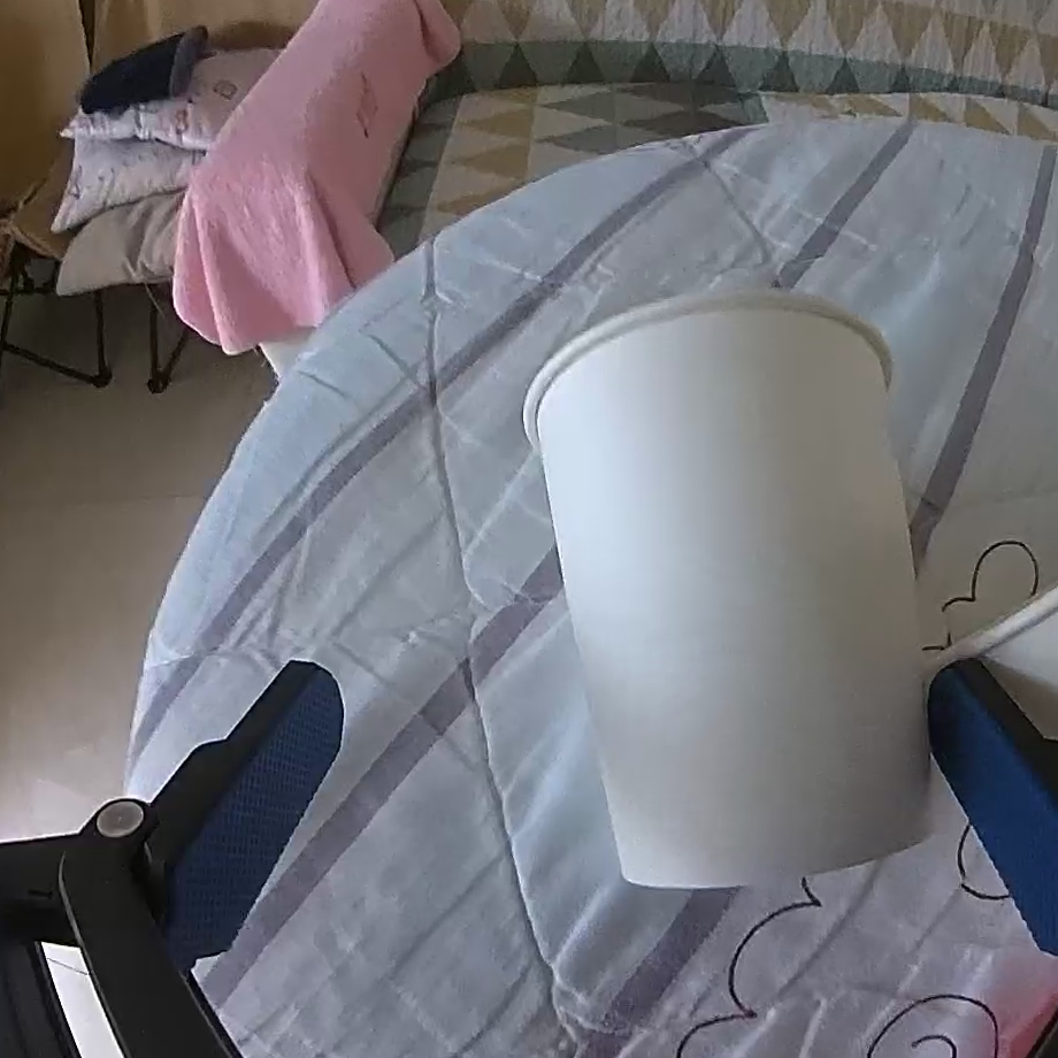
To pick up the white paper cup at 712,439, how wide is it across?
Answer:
It measures about 57mm.
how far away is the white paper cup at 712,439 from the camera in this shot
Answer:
104mm, roughly.
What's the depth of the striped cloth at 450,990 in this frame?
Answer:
The camera is 106mm from the striped cloth at 450,990.
